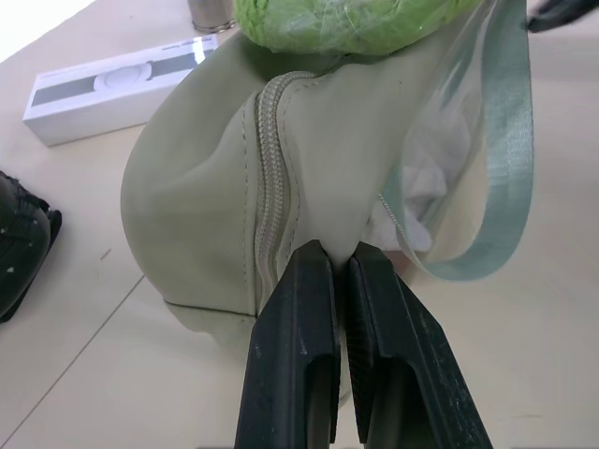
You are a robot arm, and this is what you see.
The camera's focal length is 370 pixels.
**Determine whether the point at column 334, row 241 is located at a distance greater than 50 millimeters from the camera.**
yep

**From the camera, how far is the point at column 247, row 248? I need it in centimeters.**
11.2 centimeters

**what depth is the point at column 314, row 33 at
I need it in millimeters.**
99 millimeters

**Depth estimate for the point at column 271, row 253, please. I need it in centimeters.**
11.2 centimeters

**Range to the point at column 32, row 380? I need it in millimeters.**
225 millimeters

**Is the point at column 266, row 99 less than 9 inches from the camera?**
yep

